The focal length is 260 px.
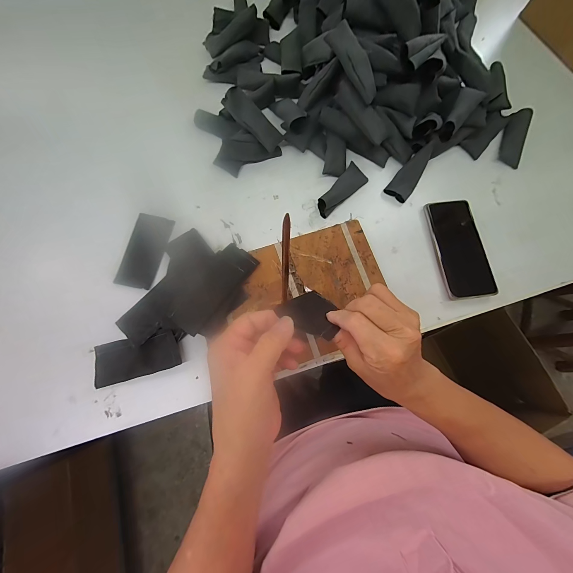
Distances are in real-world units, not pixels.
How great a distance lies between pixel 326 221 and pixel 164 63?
1.514 ft

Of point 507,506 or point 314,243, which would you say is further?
point 314,243

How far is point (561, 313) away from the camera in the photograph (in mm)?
1144

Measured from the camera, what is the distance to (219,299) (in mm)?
358

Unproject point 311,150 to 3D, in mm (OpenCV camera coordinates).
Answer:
(45, -239, 453)

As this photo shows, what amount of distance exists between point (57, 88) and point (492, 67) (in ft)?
2.61

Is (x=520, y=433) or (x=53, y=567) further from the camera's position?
(x=53, y=567)

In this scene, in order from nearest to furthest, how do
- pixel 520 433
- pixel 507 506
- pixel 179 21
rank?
pixel 507 506, pixel 520 433, pixel 179 21

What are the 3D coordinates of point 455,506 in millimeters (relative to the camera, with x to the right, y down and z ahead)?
(136, 178, 209)

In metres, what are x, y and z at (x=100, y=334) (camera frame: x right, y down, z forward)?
(-0.264, 0.068, 0.366)

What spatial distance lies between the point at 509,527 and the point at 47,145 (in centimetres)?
75.4

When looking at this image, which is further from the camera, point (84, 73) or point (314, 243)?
point (84, 73)

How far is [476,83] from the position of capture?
44.4 cm

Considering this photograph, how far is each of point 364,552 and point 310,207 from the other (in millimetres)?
404

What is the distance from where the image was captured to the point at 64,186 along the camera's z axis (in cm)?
45.5

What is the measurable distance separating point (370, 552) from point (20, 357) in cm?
47.2

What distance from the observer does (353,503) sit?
23.5 cm

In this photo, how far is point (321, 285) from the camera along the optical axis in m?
0.38

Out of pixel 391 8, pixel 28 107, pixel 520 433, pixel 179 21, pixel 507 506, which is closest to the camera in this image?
pixel 507 506

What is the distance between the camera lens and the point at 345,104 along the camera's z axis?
0.40m

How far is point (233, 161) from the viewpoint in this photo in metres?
0.42

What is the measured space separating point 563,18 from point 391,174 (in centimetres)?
49.5

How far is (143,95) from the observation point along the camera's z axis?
0.51 metres
